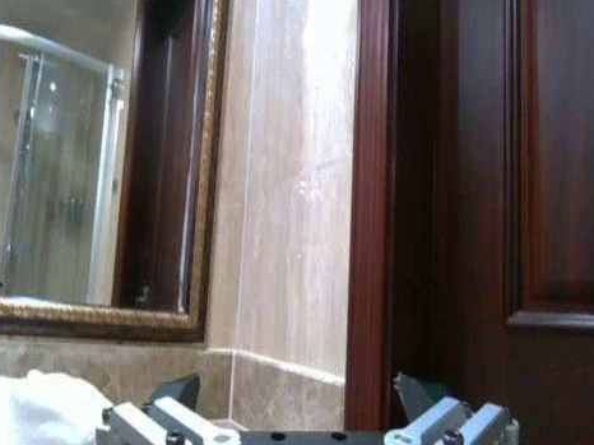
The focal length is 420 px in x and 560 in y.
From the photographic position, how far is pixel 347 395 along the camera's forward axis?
62.4cm

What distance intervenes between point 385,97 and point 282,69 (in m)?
0.352

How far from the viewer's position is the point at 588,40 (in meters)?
0.545

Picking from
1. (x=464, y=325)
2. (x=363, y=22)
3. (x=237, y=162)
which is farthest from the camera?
(x=237, y=162)

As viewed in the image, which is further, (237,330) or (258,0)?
(258,0)

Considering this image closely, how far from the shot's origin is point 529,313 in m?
0.549

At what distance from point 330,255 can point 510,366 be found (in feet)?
0.992

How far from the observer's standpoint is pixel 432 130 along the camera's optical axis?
706 mm

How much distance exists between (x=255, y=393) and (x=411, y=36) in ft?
1.880

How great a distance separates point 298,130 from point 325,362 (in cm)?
36.3

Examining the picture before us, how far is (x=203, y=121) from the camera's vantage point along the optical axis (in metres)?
0.936

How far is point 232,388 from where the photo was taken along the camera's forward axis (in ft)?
2.952

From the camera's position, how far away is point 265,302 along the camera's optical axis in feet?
2.871

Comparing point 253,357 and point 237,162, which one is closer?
point 253,357

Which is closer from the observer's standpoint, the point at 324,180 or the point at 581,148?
the point at 581,148

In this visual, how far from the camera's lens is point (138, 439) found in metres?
0.132

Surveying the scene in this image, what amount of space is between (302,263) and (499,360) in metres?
0.356

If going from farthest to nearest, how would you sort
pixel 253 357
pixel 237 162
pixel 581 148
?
pixel 237 162, pixel 253 357, pixel 581 148

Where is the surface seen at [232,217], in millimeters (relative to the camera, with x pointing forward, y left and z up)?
(998, 157, 10)

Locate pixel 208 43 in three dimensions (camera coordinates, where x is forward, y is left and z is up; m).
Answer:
(0.989, 0.211, 0.316)

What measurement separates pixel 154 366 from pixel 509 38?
750 mm

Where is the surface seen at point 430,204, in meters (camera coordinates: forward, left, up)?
(0.686, -0.214, 0.022)

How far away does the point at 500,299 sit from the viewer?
1.907ft
